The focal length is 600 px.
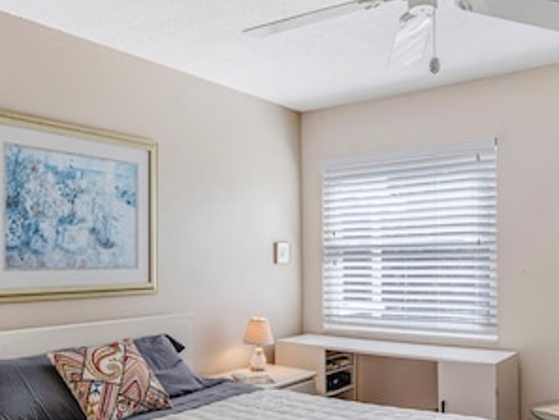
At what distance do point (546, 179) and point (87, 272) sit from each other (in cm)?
287

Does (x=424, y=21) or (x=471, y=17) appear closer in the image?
(x=424, y=21)

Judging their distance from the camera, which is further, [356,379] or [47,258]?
[356,379]

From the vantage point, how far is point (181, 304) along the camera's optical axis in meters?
3.93

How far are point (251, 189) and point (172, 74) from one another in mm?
1028

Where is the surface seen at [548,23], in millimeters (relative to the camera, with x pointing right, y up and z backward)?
(1011, 694, -2239)

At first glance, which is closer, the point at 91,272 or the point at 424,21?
the point at 424,21

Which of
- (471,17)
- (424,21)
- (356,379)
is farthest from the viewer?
(356,379)

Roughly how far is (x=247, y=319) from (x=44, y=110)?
2018 mm

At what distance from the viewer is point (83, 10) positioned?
3.05 m

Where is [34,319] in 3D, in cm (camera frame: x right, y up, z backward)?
(-128, -58, -315)

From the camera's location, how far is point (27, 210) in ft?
10.3

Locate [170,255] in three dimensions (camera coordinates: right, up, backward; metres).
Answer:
(-0.70, -0.30, -3.89)

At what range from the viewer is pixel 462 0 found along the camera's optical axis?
2172mm

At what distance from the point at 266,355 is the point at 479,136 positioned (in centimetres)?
222

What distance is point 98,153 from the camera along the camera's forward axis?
3.49 m

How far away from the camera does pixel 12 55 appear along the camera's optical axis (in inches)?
124

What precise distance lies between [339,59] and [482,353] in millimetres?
2087

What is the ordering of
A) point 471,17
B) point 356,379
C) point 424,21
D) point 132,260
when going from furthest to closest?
point 356,379 → point 132,260 → point 471,17 → point 424,21

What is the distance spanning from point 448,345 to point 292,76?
2.16 metres

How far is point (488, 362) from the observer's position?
3.48 metres

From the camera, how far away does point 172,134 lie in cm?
396

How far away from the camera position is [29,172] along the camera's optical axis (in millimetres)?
3163
